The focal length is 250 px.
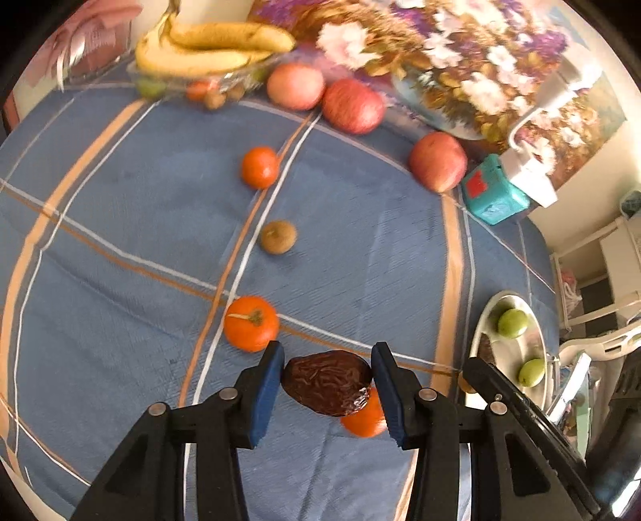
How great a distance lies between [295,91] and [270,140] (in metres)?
0.078

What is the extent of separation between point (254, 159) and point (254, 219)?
0.051 metres

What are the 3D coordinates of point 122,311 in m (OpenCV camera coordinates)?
(-0.147, 0.022, 0.134)

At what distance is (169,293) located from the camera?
0.152 meters

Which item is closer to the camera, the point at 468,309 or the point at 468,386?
the point at 468,386

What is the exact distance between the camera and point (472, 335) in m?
0.238

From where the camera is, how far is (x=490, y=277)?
275 millimetres

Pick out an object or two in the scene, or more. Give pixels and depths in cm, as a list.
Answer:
- date [326, 381]: 10.4 cm
- tangerine [251, 328]: 14.2 cm

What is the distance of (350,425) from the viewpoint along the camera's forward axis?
149 millimetres

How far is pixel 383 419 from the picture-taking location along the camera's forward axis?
15.0cm

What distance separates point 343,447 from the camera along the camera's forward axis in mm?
161

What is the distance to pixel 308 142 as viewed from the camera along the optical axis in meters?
0.236

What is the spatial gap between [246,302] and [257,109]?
23.5 centimetres

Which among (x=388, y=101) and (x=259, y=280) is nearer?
(x=259, y=280)

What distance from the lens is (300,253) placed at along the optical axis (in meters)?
0.197

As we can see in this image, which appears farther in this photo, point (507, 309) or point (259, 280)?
point (507, 309)

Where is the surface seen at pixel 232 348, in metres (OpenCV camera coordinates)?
(-0.064, 0.046, 0.158)

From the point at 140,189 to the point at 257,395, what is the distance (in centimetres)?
20.4
